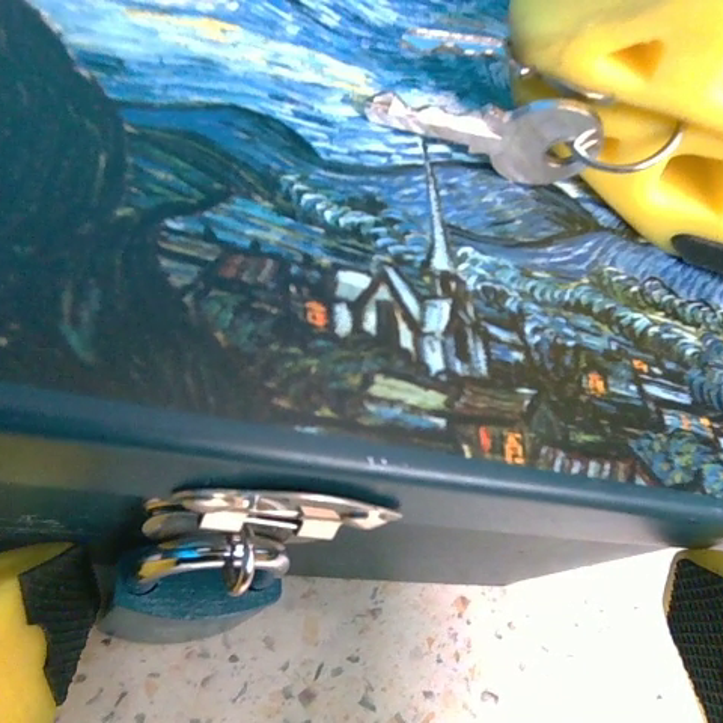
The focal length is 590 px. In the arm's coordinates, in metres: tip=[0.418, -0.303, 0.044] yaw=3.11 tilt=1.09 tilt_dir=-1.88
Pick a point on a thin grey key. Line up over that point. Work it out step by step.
Thin grey key: pixel (467, 128)
Going straight down, the gripper lands at: (376, 576)
Offset right in the image ≈ -0.013 m (as if seen from straight overhead; perspective puts the point's pixel right of the landing spot)
Offset up in the image ≈ 0.045 m
Image right, in the arm's axes = (cos(yaw), sin(yaw)) = (cos(3.11), sin(3.11)) = (-1.000, 0.032)
Image up, in the arm's axes = (-sin(yaw), cos(yaw)) = (-0.032, -1.000)
Move = offset right · image right + offset up · image up = -0.013 · (-1.000, 0.032) + 0.045 · (-0.032, -1.000) = (0.012, -0.045) m
Target = tip + move = (0.418, -0.303) + (0.012, -0.045) = (0.430, -0.348) m
Distance to move = √(0.012² + (-0.045)²) = 0.047 m
Lined up before the move (within 0.02 m)? 0.047 ≥ 0.02, so no
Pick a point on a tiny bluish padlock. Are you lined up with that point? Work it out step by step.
Tiny bluish padlock: pixel (189, 607)
Going straight down, the gripper lands at: (376, 576)
Offset right in the image ≈ -0.028 m
Offset up in the image ≈ -0.007 m
Image right, in the arm's axes = (cos(yaw), sin(yaw)) = (cos(3.11), sin(3.11)) = (-1.000, 0.032)
Image up, in the arm's axes = (-sin(yaw), cos(yaw)) = (-0.032, -1.000)
Move = offset right · image right + offset up · image up = -0.028 · (-1.000, 0.032) + (-0.007) · (-0.032, -1.000) = (0.028, 0.006) m
Target = tip + move = (0.418, -0.303) + (0.028, 0.006) = (0.446, -0.297) m
Distance to move = √(0.028² + 0.006²) = 0.029 m
Lined up (within 0.02 m)? 0.029 ≥ 0.02, so no
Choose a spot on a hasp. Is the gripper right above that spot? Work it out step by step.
Hasp: pixel (271, 517)
Going straight down, the gripper lands at: (376, 576)
Offset right in the image ≈ -0.027 m
Offset up in the image ≈ -0.002 m
Image right, in the arm's axes = (cos(yaw), sin(yaw)) = (cos(3.11), sin(3.11)) = (-1.000, 0.032)
Image up, in the arm's axes = (-sin(yaw), cos(yaw)) = (-0.032, -1.000)
Move = offset right · image right + offset up · image up = -0.027 · (-1.000, 0.032) + (-0.002) · (-0.032, -1.000) = (0.027, 0.001) m
Target = tip + move = (0.418, -0.303) + (0.027, 0.001) = (0.445, -0.302) m
Distance to move = √(0.027² + 0.001²) = 0.027 m
Lined up (within 0.02 m)? 0.027 ≥ 0.02, so no
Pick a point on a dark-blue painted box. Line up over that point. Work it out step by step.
Dark-blue painted box: pixel (339, 271)
Going straight down, the gripper lands at: (376, 576)
Offset right in the image ≈ -0.028 m
Offset up in the image ≈ 0.018 m
Image right, in the arm's axes = (cos(yaw), sin(yaw)) = (cos(3.11), sin(3.11)) = (-1.000, 0.032)
Image up, in the arm's axes = (-sin(yaw), cos(yaw)) = (-0.032, -1.000)
Move = offset right · image right + offset up · image up = -0.028 · (-1.000, 0.032) + 0.018 · (-0.032, -1.000) = (0.027, -0.019) m
Target = tip + move = (0.418, -0.303) + (0.027, -0.019) = (0.445, -0.322) m
Distance to move = √(0.027² + (-0.019)²) = 0.033 m
Lined up before the move (within 0.02 m)? 0.033 ≥ 0.02, so no
